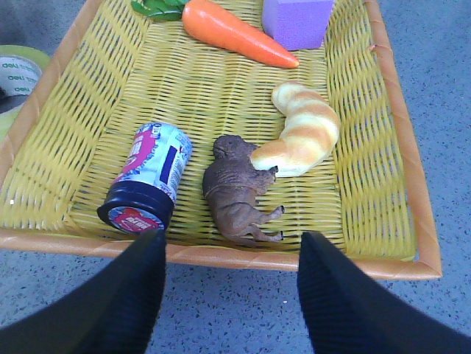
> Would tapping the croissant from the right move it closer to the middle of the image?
yes
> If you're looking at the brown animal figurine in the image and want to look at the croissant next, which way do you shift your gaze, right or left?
right
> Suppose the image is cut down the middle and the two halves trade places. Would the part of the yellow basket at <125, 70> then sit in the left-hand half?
no
